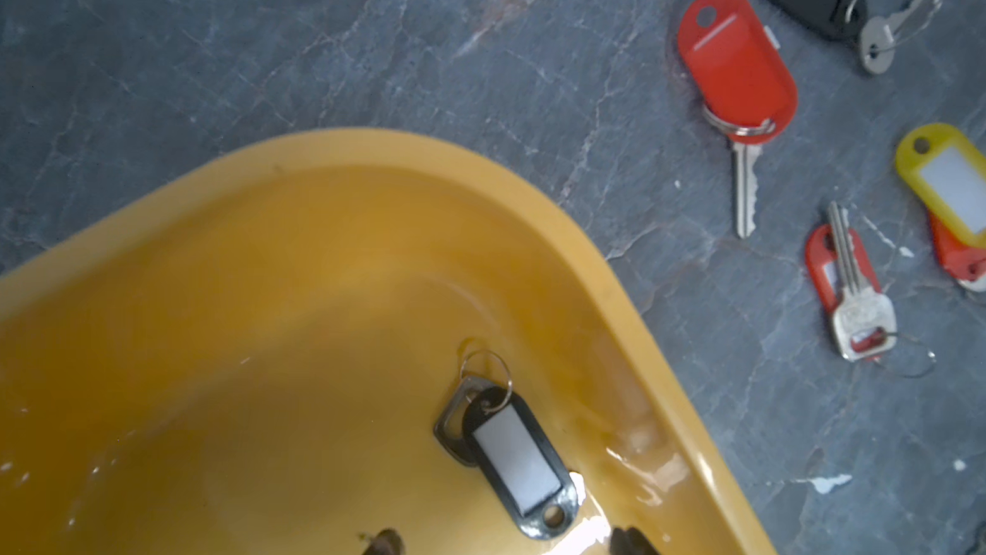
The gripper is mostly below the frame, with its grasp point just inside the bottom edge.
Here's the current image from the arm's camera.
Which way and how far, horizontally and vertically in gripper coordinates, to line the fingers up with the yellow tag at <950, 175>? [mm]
Right: 162 mm; up: 58 mm.

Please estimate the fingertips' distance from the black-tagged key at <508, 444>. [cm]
4 cm.

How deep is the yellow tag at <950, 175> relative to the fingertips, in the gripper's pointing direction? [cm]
10 cm.

